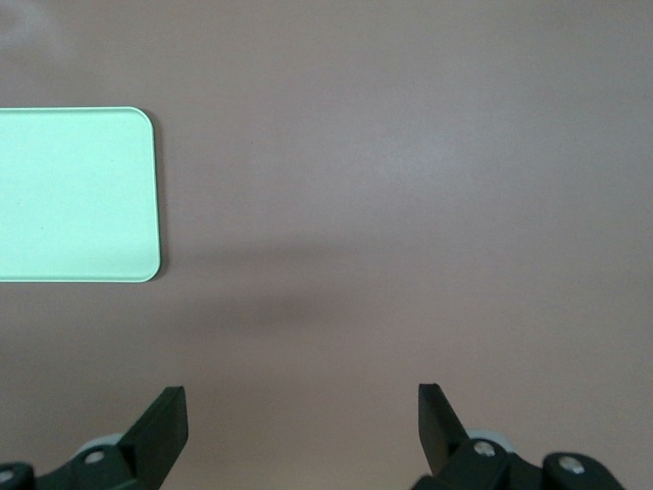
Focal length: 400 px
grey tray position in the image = No grey tray in this image.
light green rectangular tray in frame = Yes.
